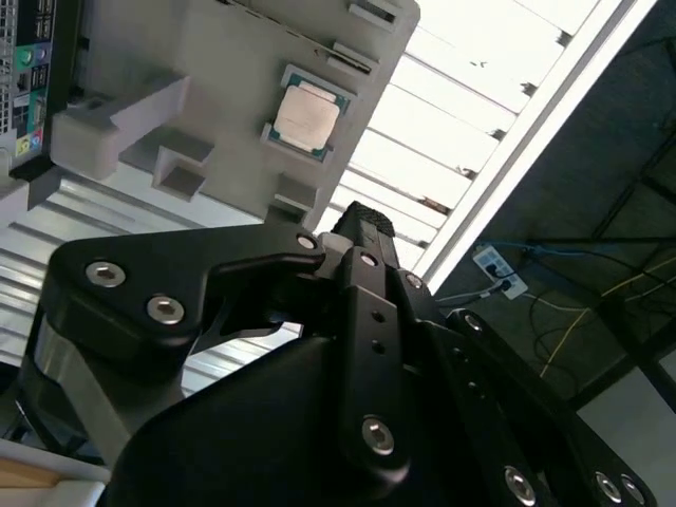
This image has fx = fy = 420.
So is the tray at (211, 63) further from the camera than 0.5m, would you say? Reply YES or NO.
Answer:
NO.
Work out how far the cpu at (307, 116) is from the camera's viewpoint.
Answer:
0.321m.
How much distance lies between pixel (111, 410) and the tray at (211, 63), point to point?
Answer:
0.308m.
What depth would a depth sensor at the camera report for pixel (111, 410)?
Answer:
0.066m.
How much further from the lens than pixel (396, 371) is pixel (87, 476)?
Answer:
0.837m.
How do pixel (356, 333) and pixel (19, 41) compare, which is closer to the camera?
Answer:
Pixel (356, 333).
